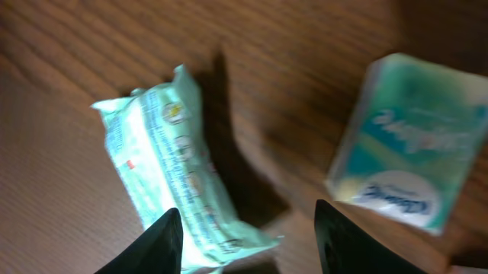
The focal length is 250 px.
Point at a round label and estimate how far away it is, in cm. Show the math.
Location: (397, 193)
Opposite edges: (366, 181), (439, 210)
Span in pixels = √((439 - 366)² + (210 - 181)²) = 79 px
Physical span ≈ 3.5 cm
Distance from the camera = focal length · physical span / span in pixels = 250 · 3.5 / 79 = 11.1 cm
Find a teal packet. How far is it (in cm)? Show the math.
Location: (412, 141)
Opposite edges: (383, 214), (441, 66)
Span in pixels = √((441 - 383)² + (214 - 66)²) = 159 px
Physical span ≈ 7.1 cm
Distance from the camera = focal length · physical span / span in pixels = 250 · 7.1 / 159 = 11.2 cm
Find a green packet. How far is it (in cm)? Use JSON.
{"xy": [156, 148], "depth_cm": 12.3}
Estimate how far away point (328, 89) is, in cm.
14.3
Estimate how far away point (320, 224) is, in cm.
8.7
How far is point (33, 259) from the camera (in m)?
0.188
